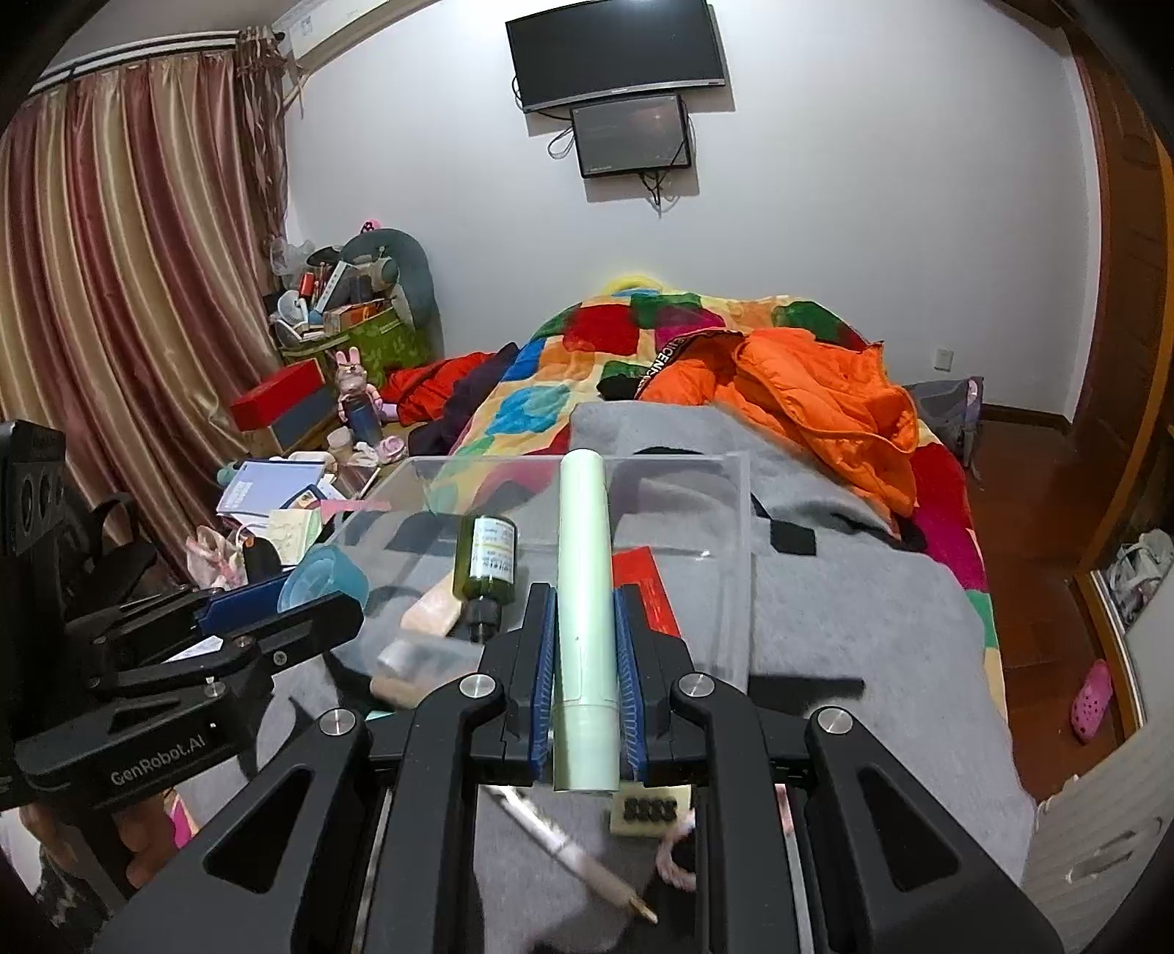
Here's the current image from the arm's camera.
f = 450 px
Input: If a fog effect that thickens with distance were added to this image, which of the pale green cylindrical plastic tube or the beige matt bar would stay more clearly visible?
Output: the pale green cylindrical plastic tube
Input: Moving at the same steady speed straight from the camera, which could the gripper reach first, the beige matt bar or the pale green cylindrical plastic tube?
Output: the pale green cylindrical plastic tube
